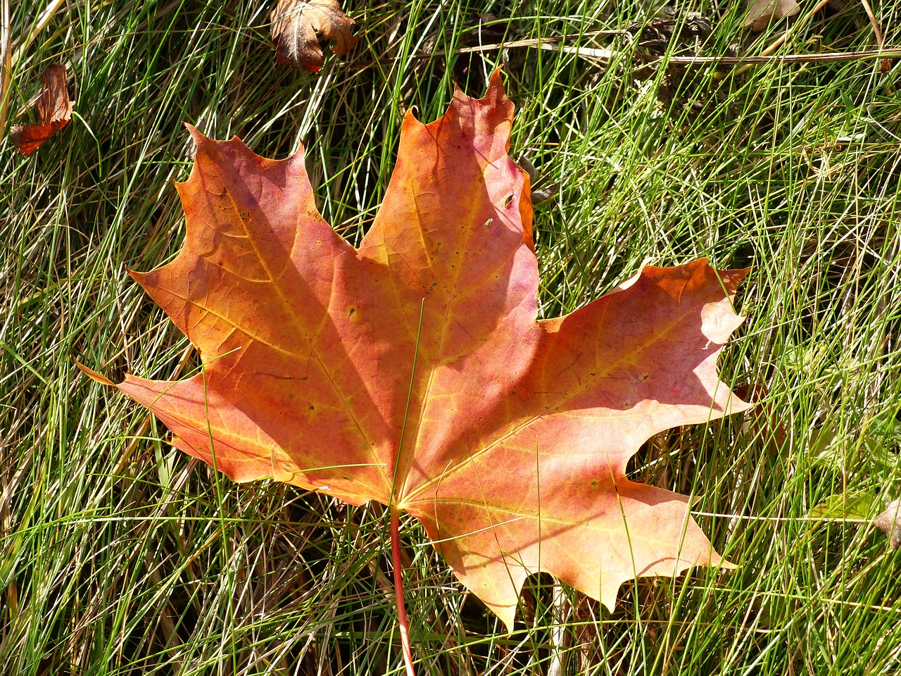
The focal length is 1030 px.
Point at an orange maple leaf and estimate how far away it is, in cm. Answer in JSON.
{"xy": [438, 361], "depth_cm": 25.3}
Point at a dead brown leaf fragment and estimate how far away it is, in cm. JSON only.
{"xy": [46, 112], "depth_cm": 30.6}
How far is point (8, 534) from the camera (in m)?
0.267
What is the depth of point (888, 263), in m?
0.299
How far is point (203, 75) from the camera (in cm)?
31.9
